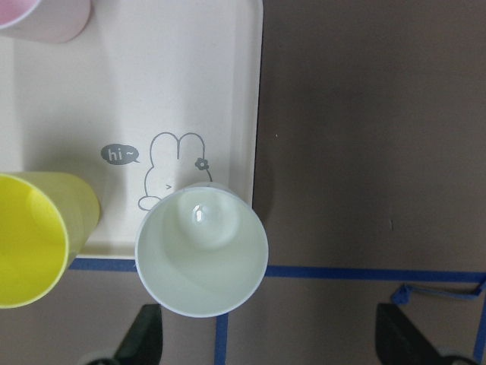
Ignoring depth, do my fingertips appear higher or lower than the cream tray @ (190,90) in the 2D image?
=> lower
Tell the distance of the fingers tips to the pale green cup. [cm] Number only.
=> 9.1
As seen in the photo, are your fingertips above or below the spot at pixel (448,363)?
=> above
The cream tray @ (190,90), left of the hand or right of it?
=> left
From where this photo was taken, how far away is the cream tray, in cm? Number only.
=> 24.0
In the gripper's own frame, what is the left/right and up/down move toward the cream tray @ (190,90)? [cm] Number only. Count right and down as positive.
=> [-5.0, -11.2]
